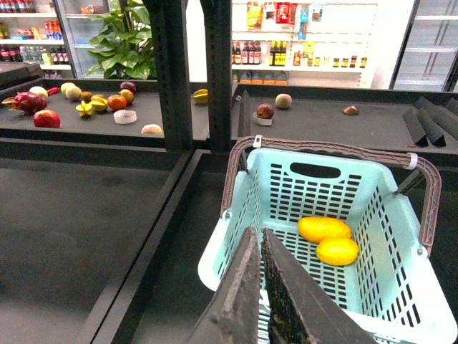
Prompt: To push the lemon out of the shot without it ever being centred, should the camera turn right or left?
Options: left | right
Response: left

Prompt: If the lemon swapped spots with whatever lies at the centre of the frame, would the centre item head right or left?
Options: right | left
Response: right

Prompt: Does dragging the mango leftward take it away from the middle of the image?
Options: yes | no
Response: no

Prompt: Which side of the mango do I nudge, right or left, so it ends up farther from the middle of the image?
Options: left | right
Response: left

